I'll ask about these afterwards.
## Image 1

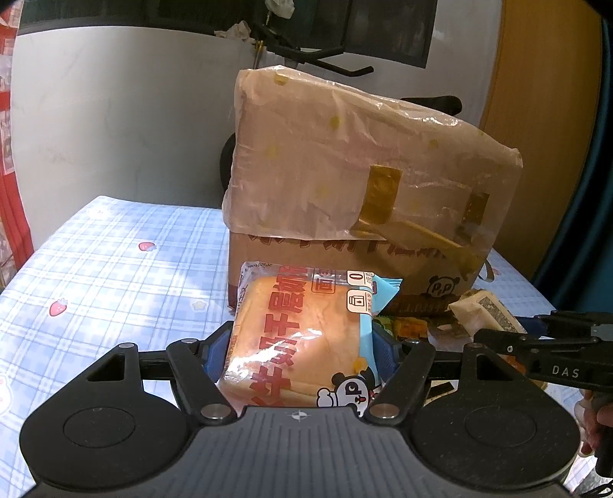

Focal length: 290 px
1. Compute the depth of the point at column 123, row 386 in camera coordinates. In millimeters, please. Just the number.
62
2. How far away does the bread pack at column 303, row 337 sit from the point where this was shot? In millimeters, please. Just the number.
128
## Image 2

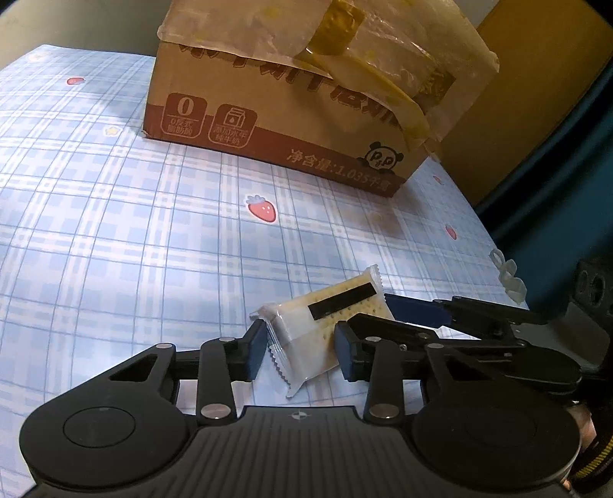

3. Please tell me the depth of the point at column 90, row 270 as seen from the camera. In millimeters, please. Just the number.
136
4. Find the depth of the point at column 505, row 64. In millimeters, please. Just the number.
422
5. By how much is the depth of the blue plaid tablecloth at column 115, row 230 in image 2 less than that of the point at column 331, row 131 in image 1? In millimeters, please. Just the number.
40
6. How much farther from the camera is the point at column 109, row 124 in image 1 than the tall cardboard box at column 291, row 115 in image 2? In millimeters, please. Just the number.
611
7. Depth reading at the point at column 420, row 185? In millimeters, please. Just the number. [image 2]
432
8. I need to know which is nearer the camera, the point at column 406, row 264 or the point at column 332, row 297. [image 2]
point at column 332, row 297
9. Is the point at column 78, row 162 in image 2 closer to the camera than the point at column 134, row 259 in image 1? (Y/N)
Y.
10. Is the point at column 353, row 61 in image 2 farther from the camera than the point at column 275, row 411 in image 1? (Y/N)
Y.
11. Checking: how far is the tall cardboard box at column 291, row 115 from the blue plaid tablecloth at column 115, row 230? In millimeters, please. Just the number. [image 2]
171
